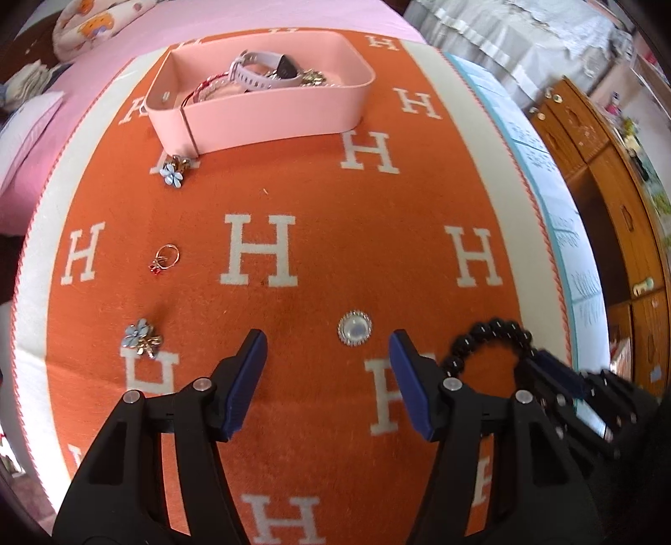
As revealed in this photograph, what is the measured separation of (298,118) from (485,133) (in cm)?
21.7

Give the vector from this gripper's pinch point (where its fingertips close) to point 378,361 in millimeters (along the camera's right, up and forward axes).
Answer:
(28, -20, 5)

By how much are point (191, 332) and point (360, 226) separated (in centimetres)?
12.0

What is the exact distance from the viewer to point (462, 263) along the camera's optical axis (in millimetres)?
164

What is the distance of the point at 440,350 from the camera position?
142 millimetres

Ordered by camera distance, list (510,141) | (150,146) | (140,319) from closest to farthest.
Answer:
(140,319)
(150,146)
(510,141)

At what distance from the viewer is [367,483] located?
109 mm

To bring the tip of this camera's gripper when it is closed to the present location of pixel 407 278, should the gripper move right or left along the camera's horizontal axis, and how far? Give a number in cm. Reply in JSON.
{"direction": "right", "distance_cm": 4.8}

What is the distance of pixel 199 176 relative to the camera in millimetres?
161

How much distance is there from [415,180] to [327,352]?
139 mm

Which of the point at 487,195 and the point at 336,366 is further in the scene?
the point at 487,195

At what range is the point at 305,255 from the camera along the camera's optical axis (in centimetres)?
15.1

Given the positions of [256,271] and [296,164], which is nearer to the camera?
[256,271]

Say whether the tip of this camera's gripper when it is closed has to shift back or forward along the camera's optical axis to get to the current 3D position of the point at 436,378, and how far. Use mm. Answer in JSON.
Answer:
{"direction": "back", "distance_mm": 51}

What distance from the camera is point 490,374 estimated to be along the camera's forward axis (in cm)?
14.0

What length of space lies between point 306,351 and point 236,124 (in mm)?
153

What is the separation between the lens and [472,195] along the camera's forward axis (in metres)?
0.188

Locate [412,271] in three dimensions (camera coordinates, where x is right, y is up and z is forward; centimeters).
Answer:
(5.2, -0.5, 15.7)

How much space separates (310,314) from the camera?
140 millimetres

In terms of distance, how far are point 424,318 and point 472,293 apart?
0.043 meters

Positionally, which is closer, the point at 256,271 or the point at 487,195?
the point at 256,271

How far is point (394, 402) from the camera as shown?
0.128 meters

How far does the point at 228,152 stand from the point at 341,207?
0.095 m

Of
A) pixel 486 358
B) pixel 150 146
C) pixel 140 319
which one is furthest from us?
pixel 150 146

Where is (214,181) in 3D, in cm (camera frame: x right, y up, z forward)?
(-7.9, 5.7, 16.1)

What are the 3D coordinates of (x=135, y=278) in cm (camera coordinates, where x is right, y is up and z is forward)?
(-12.3, -0.9, 13.1)

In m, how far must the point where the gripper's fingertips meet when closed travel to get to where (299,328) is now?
0.017
